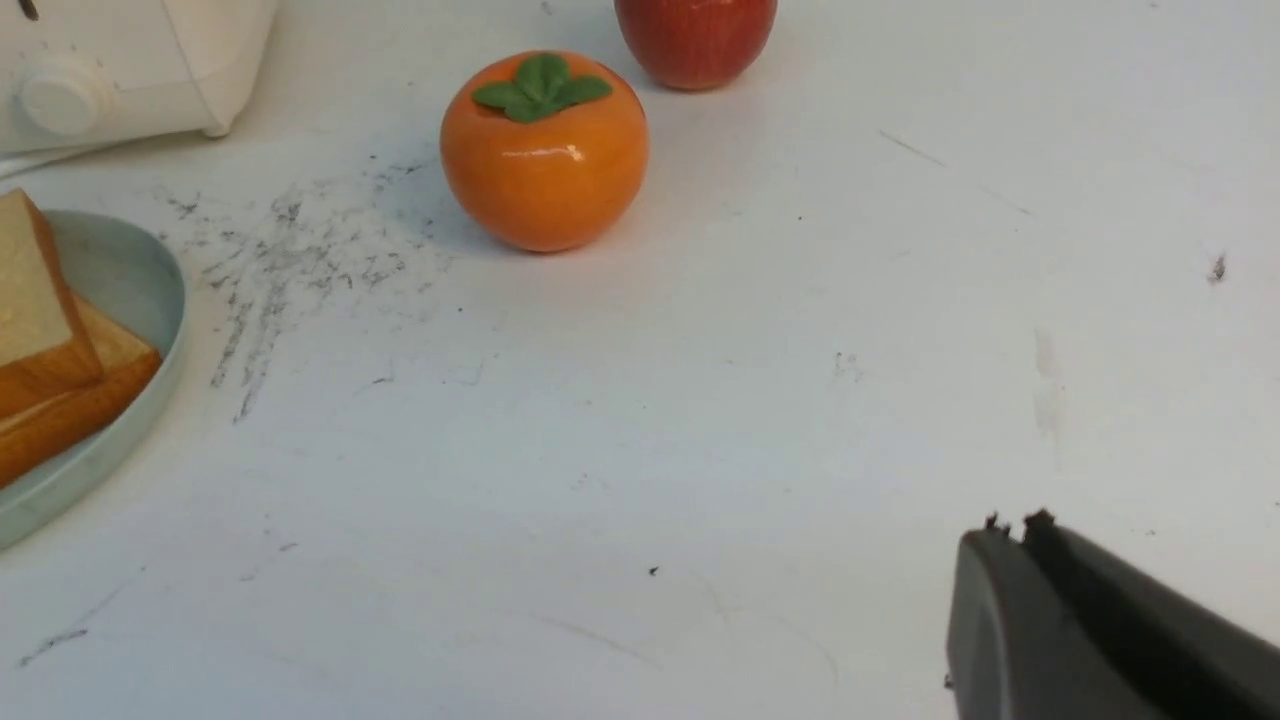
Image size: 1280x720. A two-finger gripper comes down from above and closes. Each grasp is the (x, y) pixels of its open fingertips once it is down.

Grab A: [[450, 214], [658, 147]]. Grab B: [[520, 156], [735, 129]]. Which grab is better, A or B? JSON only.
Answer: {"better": "A", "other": "finger_hits_object"}

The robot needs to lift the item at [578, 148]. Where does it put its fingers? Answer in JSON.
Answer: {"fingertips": [[432, 176], [657, 150]]}

